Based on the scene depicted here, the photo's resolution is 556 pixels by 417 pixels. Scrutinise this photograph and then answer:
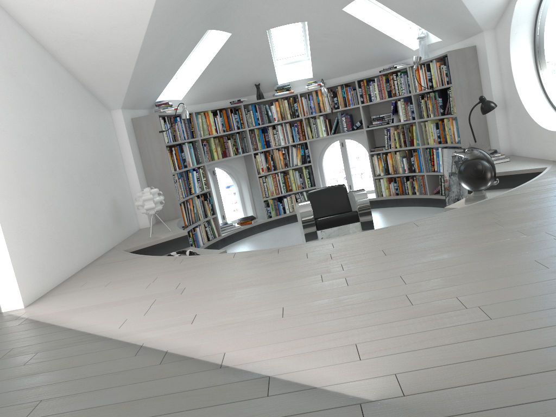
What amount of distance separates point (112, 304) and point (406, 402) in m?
2.15

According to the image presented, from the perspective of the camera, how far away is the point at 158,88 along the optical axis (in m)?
6.25

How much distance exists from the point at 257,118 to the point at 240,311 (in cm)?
551

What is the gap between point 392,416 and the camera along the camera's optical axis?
1384 millimetres

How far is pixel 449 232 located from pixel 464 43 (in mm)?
3907

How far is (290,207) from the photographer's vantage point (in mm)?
7892

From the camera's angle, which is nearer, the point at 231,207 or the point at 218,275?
the point at 218,275

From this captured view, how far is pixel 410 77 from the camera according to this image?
266 inches

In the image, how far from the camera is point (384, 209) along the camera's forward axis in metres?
7.47

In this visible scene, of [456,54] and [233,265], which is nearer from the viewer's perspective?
[233,265]

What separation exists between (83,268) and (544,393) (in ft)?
12.7

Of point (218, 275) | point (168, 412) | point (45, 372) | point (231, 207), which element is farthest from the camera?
point (231, 207)

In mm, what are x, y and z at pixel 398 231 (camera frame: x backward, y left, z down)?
(-3378, -844, 260)

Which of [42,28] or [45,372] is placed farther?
[42,28]

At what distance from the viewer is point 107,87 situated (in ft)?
17.3

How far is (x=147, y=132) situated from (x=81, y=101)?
1161mm

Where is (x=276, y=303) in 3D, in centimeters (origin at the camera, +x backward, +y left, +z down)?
(-246, 1, 56)

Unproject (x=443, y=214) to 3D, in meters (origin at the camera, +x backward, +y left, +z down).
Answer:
(-3.59, -1.24, 0.15)

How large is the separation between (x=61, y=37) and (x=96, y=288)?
235 centimetres

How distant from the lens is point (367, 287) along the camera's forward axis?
2428 millimetres

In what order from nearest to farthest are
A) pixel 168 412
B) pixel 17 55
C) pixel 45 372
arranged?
pixel 168 412
pixel 45 372
pixel 17 55

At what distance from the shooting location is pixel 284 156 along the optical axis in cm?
780

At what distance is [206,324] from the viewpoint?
2.38m
